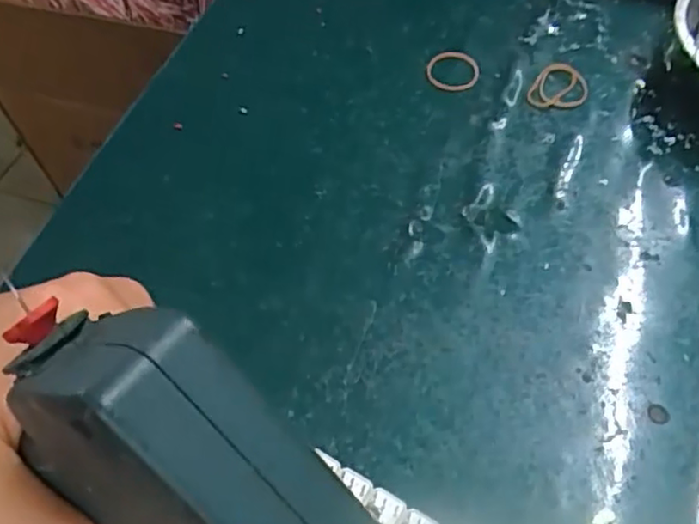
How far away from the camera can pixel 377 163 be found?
346mm

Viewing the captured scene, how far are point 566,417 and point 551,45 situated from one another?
0.759 ft

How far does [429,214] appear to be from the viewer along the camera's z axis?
32.5 centimetres

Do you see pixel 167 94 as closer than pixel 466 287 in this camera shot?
No

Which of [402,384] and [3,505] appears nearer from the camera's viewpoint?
[3,505]

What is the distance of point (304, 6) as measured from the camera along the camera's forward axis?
417mm

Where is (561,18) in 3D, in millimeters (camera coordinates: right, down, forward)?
(130, -150, 396)

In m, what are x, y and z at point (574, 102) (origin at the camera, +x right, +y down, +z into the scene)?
(0.126, -0.089, 0.359)

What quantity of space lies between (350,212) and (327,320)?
0.203ft

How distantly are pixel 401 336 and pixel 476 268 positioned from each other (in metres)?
0.051

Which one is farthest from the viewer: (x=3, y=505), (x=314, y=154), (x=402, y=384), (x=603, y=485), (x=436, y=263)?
(x=314, y=154)

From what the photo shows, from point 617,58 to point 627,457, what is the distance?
0.241 metres

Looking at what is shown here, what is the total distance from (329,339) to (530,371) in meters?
0.088

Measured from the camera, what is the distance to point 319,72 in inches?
15.40

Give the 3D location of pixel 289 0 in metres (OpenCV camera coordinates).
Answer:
(-0.038, -0.168, 0.422)

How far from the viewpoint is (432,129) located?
0.353 m

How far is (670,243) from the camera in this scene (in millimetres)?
306

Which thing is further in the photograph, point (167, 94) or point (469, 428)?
point (167, 94)

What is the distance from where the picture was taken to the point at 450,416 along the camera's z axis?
0.268m

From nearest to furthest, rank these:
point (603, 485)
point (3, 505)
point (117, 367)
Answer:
point (117, 367) < point (3, 505) < point (603, 485)

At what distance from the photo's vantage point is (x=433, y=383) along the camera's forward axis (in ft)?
0.905

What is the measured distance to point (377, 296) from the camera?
11.89 inches
